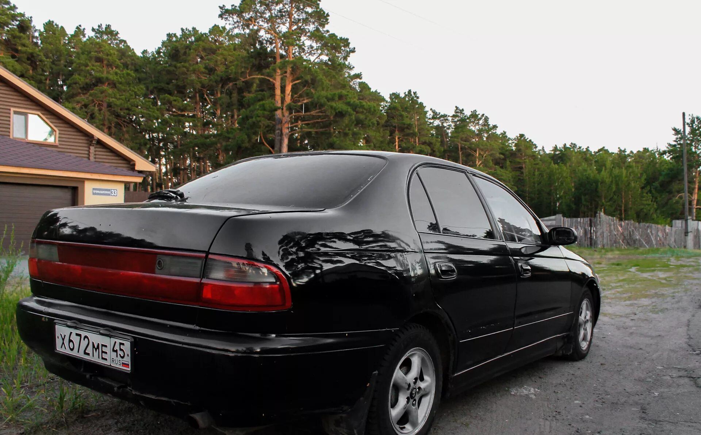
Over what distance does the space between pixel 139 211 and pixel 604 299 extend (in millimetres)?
8320

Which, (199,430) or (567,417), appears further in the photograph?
(567,417)

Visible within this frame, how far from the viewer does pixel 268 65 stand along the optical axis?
32000mm

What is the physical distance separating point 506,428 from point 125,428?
7.15 feet

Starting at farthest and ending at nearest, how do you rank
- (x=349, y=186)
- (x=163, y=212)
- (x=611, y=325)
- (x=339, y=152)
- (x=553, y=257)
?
(x=611, y=325), (x=553, y=257), (x=339, y=152), (x=349, y=186), (x=163, y=212)

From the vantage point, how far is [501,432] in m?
3.18

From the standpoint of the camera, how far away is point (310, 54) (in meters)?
31.4

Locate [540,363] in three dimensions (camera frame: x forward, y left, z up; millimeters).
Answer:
(4945, -1725, -1327)

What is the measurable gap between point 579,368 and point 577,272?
0.84 metres

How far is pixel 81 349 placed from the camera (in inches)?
98.4

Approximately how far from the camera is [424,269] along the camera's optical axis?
2795mm

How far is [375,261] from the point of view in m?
2.51

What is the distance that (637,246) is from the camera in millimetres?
30500

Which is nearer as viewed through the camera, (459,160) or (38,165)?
(38,165)

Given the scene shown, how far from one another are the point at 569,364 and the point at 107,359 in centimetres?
403

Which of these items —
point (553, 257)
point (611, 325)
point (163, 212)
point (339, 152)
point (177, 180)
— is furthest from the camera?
point (177, 180)

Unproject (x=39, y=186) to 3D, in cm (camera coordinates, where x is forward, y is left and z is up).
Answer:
(1748, 1000, 100)

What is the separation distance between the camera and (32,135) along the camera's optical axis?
2055 cm

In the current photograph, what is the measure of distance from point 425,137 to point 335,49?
24.6 meters

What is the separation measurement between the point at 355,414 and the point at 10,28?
49.4 m

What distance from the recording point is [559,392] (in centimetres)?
403

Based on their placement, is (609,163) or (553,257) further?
(609,163)

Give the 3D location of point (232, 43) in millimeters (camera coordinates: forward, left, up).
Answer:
(44562, 9649, 14257)
